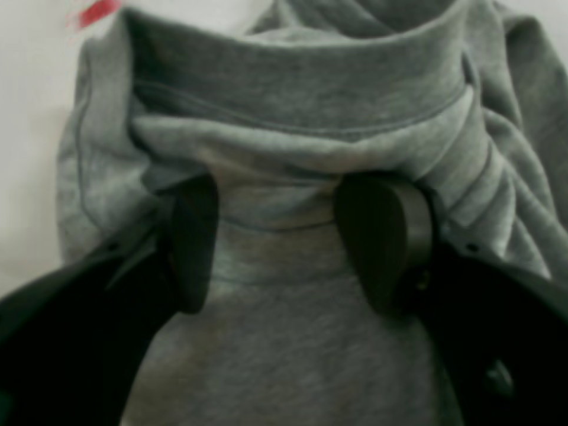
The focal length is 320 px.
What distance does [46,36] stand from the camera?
160mm

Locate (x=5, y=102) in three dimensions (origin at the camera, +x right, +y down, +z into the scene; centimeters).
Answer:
(-14.5, -5.8, 17.3)

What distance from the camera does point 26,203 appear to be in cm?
17.6

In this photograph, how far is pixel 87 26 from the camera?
153mm

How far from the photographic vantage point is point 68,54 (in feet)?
0.517

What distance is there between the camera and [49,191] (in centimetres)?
17.1

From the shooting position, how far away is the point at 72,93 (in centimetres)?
15.9

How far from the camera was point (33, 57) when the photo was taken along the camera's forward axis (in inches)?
6.46

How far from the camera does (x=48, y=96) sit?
0.539ft

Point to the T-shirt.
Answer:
(292, 89)
